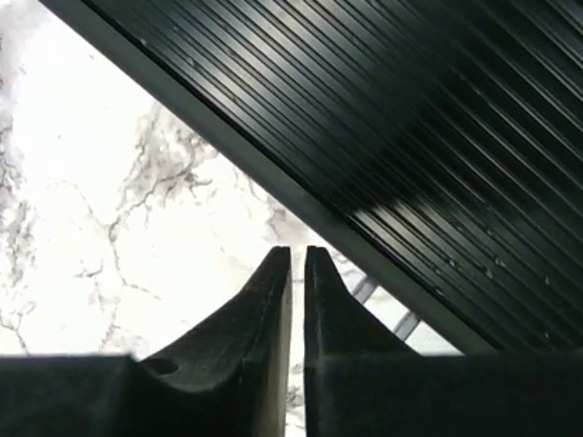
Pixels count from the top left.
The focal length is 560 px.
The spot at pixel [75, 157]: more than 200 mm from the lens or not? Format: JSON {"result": true}
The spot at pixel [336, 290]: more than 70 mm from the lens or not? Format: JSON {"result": true}
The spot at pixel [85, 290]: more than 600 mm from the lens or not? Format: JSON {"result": false}
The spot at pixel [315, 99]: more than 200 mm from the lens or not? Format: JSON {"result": false}
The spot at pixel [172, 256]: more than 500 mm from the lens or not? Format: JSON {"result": false}
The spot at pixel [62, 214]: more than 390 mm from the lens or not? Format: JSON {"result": false}
